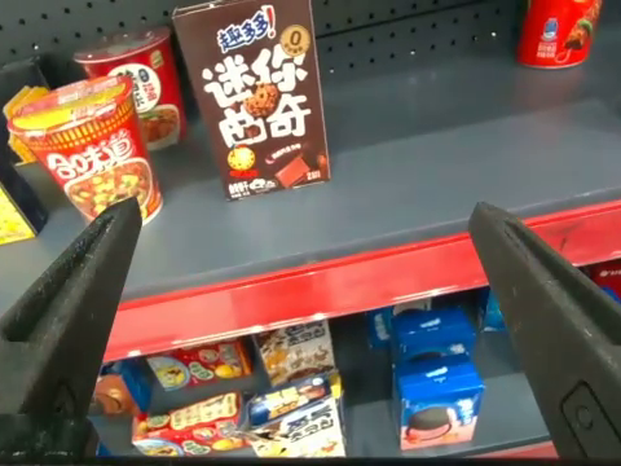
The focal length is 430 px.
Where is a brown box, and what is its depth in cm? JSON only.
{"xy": [247, 38], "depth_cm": 27.7}
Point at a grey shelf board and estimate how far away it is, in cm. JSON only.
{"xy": [459, 131], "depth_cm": 38.5}
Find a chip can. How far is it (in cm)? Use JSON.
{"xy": [78, 128], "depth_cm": 28.2}
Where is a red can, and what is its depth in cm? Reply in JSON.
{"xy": [560, 20], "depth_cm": 41.2}
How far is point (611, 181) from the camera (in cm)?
30.0
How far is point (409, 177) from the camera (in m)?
0.34
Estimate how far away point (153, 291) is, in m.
0.30
